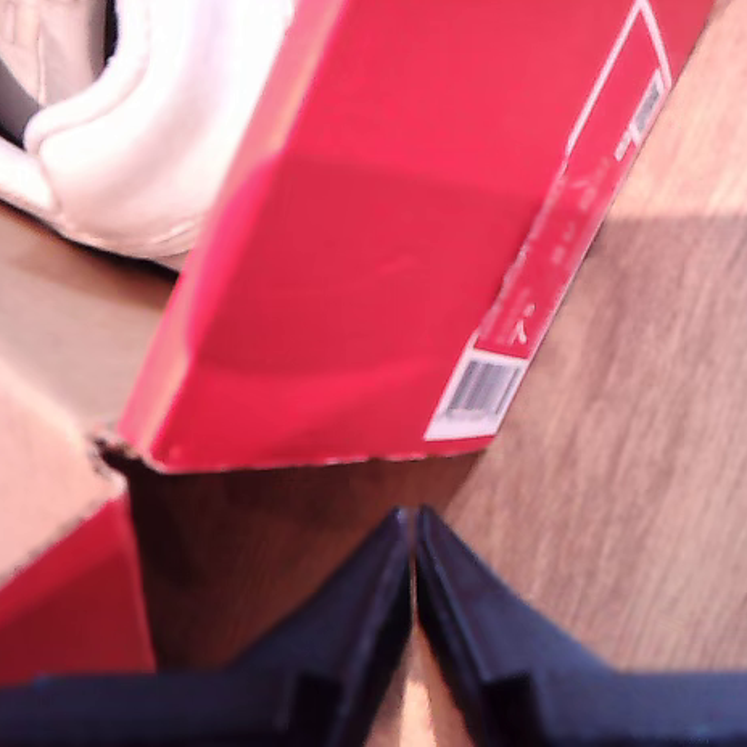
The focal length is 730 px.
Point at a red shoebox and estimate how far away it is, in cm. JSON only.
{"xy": [448, 127], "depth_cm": 9.0}
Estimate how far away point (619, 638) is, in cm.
16.1
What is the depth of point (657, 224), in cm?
16.2
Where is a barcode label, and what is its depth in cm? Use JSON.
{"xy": [477, 396], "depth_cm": 14.2}
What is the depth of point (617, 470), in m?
0.164
